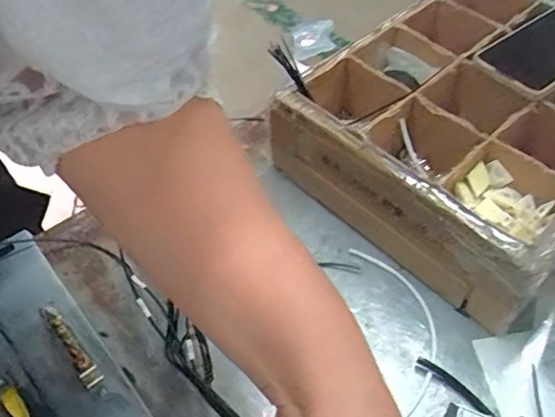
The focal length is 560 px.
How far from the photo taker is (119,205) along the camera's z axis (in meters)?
0.28

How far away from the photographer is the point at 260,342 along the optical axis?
244 mm

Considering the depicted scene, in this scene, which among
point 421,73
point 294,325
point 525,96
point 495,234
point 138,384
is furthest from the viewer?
point 421,73

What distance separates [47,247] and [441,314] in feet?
1.20

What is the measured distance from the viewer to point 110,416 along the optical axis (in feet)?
1.40

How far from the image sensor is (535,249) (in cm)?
40.7

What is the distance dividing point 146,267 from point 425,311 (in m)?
0.29

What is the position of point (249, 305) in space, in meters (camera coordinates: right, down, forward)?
(-0.012, 0.042, 0.243)

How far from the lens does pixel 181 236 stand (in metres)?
0.26

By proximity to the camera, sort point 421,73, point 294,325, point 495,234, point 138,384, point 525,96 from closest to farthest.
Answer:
point 294,325, point 495,234, point 138,384, point 525,96, point 421,73

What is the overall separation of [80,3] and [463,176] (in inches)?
13.87

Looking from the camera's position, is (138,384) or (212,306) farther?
(138,384)

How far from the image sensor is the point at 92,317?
485 mm

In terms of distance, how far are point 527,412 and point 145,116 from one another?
1.189ft

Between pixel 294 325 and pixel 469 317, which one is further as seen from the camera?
pixel 469 317

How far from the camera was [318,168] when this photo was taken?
20.73 inches

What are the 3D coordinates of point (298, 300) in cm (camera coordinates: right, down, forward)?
(0.9, 3.9, 24.0)

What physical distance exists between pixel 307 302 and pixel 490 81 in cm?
37.7

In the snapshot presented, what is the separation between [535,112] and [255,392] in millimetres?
348

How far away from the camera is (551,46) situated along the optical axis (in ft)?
2.52

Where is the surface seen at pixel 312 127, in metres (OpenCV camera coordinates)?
(0.032, -0.073, 0.500)

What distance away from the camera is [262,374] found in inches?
9.74
